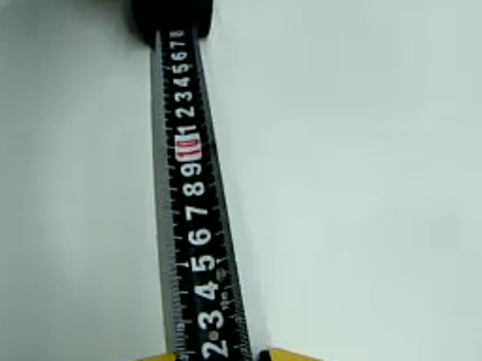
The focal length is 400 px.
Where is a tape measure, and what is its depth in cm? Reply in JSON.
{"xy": [204, 303], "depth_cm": 12.5}
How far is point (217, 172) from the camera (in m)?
0.157
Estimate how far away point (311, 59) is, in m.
0.209
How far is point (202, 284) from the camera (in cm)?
13.0
